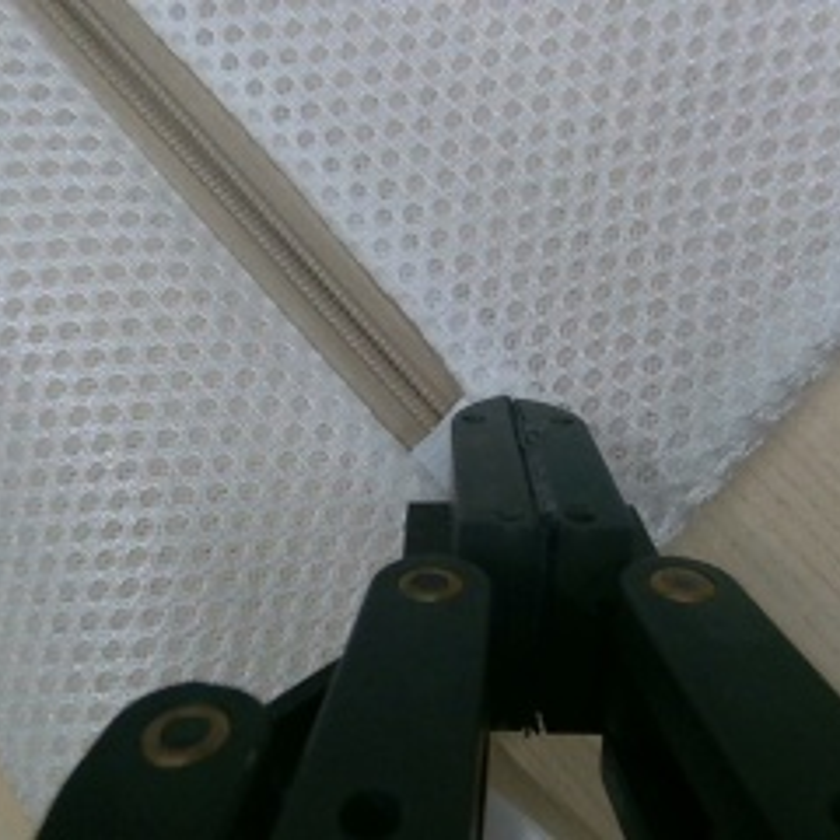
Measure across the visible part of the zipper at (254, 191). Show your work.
Real span ~ 1.4 cm
Endpoints: (211, 230), (279, 170)
Apparent span = sqrt((279 - 211)**2 + (230 - 170)**2) = 91 px
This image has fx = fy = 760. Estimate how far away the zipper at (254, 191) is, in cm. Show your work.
Depth = focal length * real span / apparent span = 760 * 1.4 / 91 = 11.7 cm
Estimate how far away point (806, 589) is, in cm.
10.8
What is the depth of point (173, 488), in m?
0.12
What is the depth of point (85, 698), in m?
0.12
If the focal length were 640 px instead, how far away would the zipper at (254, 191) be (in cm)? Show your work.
Depth = focal length * real span / apparent span = 640 * 1.4 / 91 = 9.8 cm
